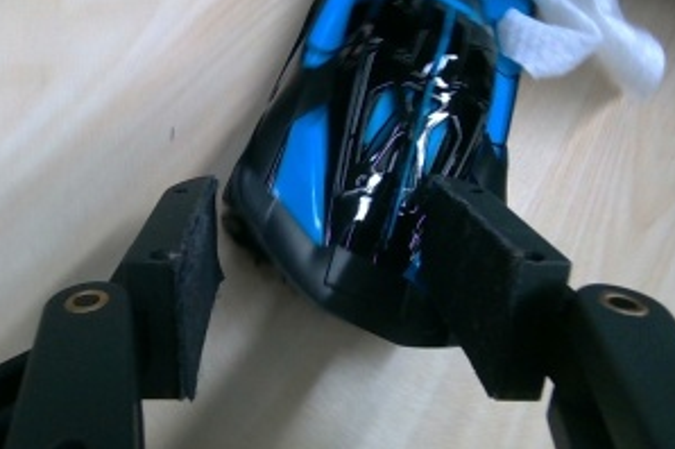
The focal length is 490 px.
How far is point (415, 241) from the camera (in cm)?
9.3
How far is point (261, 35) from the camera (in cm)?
15.4
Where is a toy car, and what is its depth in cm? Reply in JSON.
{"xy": [386, 116], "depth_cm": 9.8}
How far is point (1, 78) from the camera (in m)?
0.125
